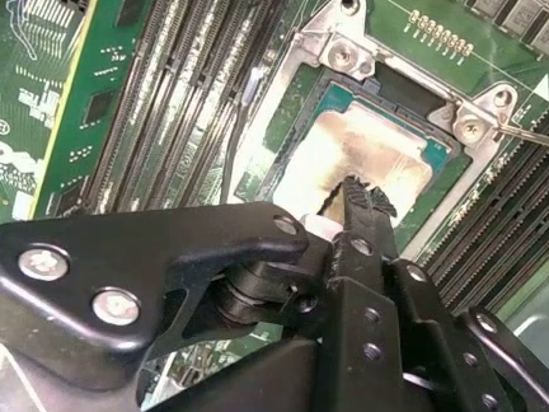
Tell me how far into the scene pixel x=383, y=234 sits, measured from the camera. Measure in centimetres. 14.1 cm.
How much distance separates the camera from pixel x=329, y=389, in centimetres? 6.8 cm.
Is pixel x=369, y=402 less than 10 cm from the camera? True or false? True.
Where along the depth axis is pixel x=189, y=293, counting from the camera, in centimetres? 9.5 cm.
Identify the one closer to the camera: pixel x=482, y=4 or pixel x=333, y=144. Pixel x=482, y=4.
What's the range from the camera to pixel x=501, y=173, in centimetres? 16.7 cm.
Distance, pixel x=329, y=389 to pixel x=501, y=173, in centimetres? 12.6 cm.
